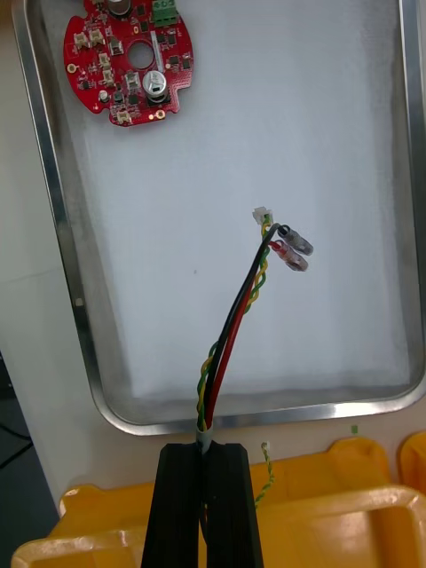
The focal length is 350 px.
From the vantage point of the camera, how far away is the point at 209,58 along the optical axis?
0.817 feet

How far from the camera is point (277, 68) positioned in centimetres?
24.7

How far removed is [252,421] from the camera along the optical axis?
26.7cm

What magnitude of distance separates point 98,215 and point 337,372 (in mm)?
227

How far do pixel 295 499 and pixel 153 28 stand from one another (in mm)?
348

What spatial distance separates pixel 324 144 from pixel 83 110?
180 mm

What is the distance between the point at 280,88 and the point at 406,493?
0.942 ft

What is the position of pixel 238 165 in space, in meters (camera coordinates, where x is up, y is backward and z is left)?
(0.088, -0.260, -0.024)

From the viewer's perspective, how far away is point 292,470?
28.4 centimetres

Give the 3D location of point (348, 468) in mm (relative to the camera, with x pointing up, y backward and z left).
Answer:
(-143, -268, -110)

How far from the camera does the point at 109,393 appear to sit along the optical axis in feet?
0.910

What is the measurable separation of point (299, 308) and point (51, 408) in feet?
0.772

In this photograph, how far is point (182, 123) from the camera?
0.846ft

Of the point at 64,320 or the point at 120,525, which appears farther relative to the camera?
the point at 64,320

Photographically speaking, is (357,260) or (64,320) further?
(64,320)

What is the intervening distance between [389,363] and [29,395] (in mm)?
310

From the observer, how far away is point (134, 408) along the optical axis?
28.5 cm

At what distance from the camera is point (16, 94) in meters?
0.265

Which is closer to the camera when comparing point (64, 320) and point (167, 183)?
point (167, 183)

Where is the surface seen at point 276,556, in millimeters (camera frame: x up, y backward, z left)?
(-248, -314, -64)

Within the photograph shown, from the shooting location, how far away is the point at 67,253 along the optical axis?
25.8 centimetres
